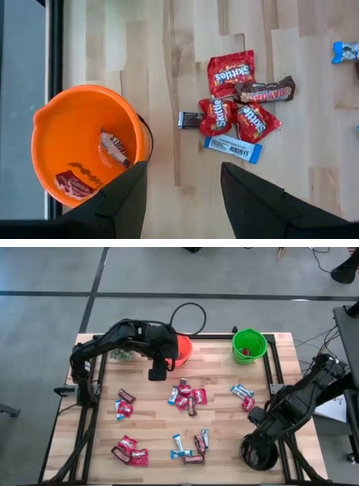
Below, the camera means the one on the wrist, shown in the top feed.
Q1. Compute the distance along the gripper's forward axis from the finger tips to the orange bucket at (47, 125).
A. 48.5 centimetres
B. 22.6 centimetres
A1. B

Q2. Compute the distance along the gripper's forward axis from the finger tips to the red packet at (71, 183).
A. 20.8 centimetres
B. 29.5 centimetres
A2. A

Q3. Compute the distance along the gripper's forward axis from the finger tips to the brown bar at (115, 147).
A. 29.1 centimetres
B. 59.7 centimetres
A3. A

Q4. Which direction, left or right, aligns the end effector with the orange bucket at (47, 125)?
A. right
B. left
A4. B

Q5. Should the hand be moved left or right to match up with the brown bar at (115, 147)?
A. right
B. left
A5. B

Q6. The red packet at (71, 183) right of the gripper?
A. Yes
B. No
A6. B

